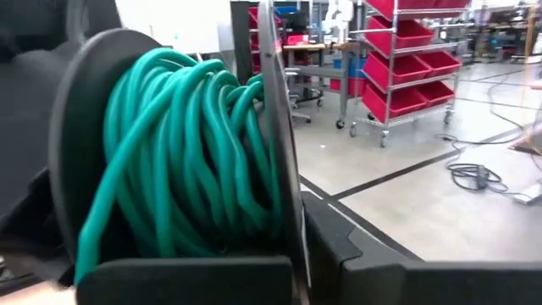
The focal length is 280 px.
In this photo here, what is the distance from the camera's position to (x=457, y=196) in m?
1.902

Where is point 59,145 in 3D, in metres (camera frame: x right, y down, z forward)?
(-0.053, -0.002, 0.068)

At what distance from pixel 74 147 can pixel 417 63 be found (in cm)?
326.0

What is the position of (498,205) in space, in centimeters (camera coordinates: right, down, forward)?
(148.6, 33.7, 178.0)

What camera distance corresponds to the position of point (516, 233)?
1.537 metres

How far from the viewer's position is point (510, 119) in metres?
3.124

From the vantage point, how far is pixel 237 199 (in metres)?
0.078

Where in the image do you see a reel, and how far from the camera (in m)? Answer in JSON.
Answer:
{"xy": [183, 161], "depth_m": 0.079}

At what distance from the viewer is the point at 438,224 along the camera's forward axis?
1661 millimetres

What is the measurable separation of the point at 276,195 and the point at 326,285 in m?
0.027

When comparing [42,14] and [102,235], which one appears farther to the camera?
[42,14]

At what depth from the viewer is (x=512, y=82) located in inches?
171.80

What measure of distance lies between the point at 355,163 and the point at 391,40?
1.169 metres

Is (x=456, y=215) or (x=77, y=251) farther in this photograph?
(x=456, y=215)

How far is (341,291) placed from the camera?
6.0 centimetres

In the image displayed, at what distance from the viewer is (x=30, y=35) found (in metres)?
0.106

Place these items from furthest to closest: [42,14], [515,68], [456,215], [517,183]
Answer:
1. [515,68]
2. [517,183]
3. [456,215]
4. [42,14]

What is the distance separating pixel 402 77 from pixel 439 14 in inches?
28.81
